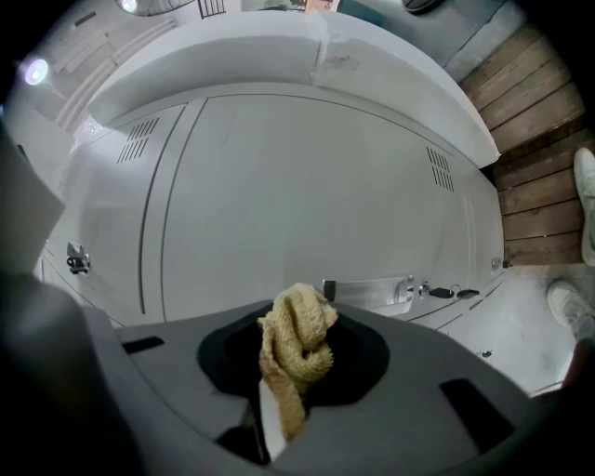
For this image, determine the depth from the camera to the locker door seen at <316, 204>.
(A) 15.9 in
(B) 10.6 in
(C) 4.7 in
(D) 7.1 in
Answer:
(C)
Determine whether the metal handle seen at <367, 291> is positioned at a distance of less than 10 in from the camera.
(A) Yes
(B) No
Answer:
(A)
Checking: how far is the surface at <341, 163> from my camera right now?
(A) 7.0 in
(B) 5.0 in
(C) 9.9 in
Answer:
(B)
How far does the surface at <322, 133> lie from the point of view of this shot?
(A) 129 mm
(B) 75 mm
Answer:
(A)
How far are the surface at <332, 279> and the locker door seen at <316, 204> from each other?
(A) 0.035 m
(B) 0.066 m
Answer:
(B)
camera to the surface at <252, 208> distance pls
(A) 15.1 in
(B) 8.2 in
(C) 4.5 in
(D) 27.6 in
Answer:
(C)
